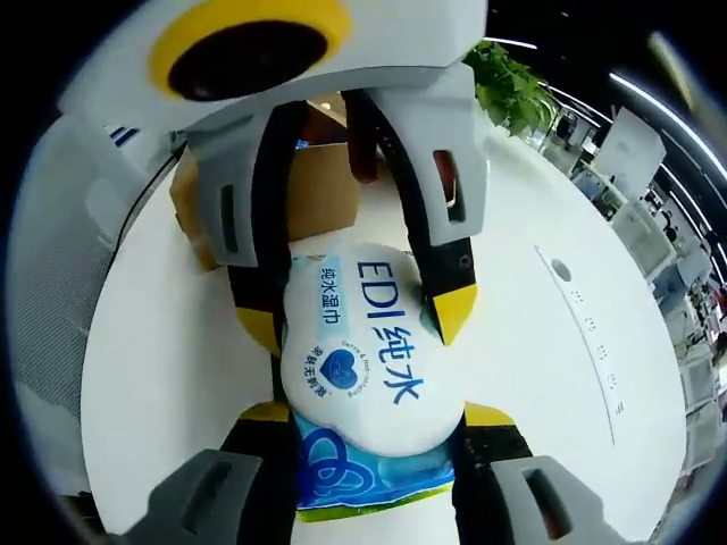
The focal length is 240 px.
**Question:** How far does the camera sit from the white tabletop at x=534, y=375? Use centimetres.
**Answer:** 17.2cm

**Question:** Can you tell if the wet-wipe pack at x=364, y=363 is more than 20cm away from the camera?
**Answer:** No

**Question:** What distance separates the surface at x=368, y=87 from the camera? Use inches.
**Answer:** 1.9in

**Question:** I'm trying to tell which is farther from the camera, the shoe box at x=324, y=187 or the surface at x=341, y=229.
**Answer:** The surface at x=341, y=229

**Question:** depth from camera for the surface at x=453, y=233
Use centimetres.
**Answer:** 8.0cm

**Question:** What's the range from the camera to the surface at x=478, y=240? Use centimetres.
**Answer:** 26.0cm

